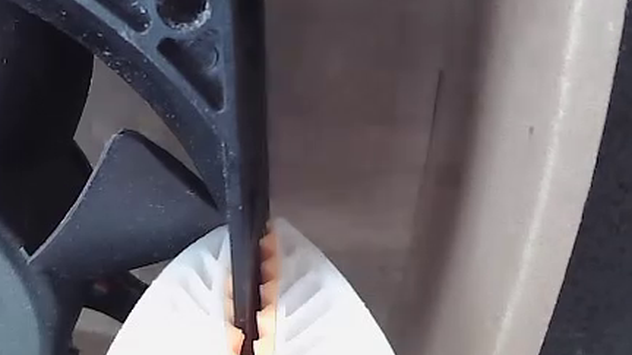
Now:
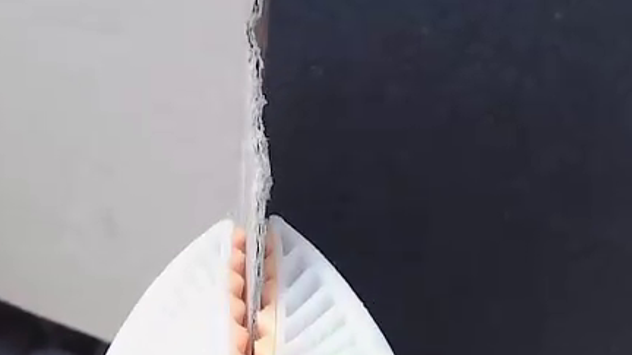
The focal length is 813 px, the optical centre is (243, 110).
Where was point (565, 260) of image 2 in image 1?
out of view
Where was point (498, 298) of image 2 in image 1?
out of view
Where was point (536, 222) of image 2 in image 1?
out of view
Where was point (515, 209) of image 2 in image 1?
out of view
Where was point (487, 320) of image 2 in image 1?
out of view
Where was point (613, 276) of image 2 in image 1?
out of view
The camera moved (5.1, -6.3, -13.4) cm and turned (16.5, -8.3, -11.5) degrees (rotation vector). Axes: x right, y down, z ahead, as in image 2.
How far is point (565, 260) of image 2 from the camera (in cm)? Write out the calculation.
Match in image 1: out of view, so can't triangulate
Depth: about 25.4 cm
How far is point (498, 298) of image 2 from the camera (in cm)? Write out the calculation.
Match in image 1: out of view, so can't triangulate
Depth: about 26.1 cm
